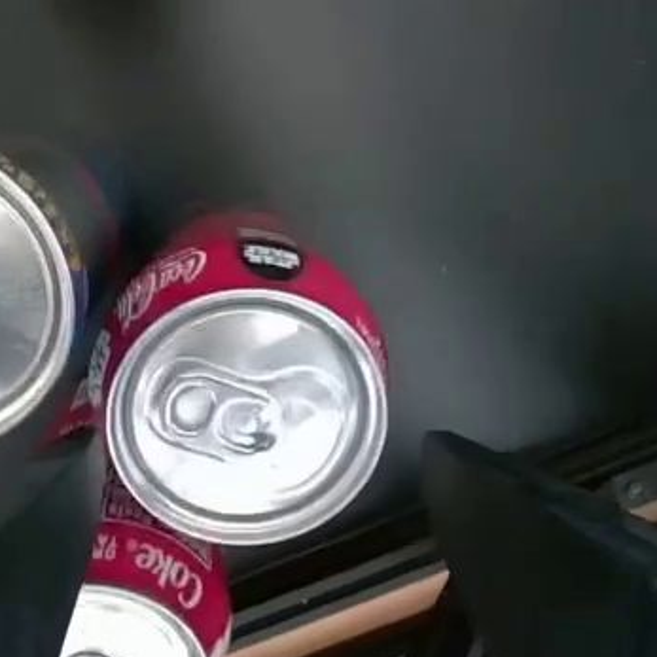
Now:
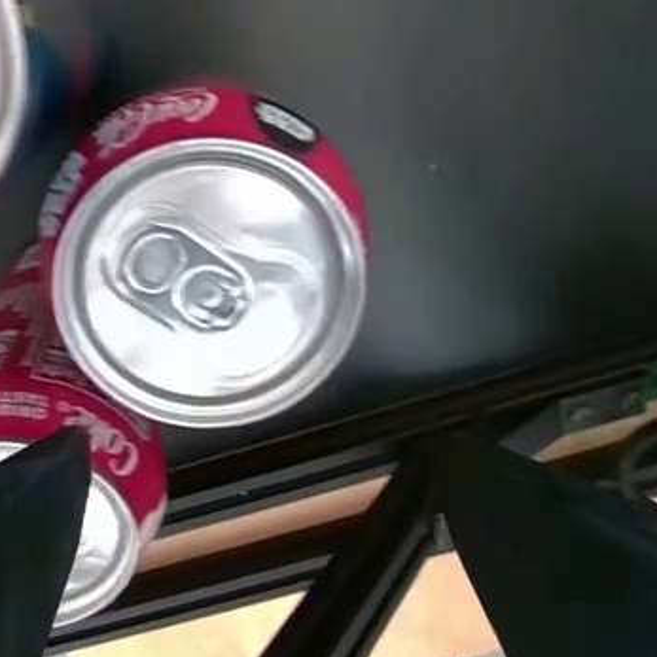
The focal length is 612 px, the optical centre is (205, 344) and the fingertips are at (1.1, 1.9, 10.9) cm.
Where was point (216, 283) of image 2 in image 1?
[248, 411]
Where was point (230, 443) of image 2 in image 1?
[287, 552]
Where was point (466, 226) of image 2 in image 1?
[484, 313]
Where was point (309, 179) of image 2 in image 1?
[304, 303]
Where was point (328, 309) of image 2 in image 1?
[357, 412]
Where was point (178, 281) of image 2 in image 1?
[214, 417]
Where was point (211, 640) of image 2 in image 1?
out of view
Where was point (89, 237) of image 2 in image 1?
[129, 401]
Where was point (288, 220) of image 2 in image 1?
[298, 341]
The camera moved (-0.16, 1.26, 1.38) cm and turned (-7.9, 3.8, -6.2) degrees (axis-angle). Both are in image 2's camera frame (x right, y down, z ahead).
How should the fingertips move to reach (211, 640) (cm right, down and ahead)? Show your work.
In image 1: out of view, so can't triangulate
Depth ≈ 32.5 cm
Right of the camera = (x - centre x) × depth / focal length = (211 - 205) × 32.5 / 612 = 0.3 cm
Down from the camera = (y - centre y) × depth / focal length = (640 - 344) × 32.5 / 612 = 15.7 cm
Offset = (right, down, depth) - fingertips = (0.3, 15.7, 32.5) - (1.1, 1.9, 10.9) = (-0.8, 13.8, 21.6) cm
If I closed now, would that point be between the fingertips? no
